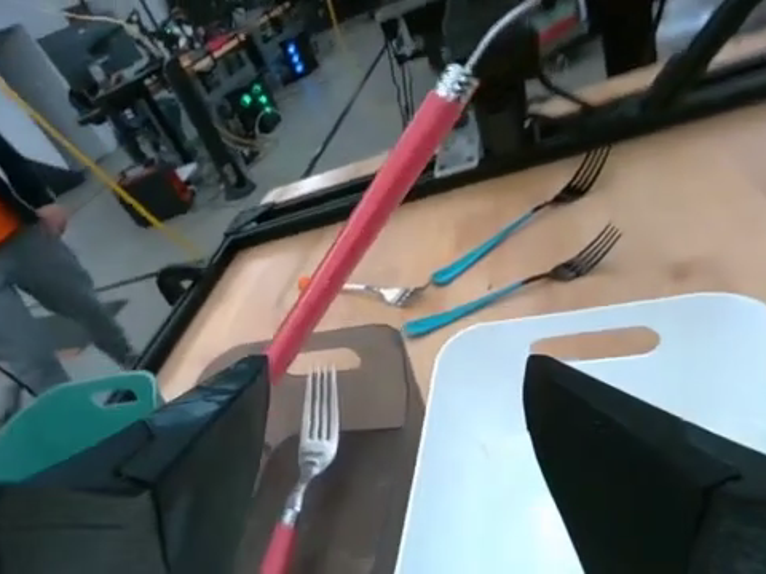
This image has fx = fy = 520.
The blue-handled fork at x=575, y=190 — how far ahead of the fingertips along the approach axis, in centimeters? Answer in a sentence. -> The remaining forward travel before the fingers are even with the blue-handled fork at x=575, y=190 is 37.6 centimeters.
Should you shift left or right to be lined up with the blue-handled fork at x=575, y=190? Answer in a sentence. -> From the hand's current position, the blue-handled fork at x=575, y=190 is to the right.
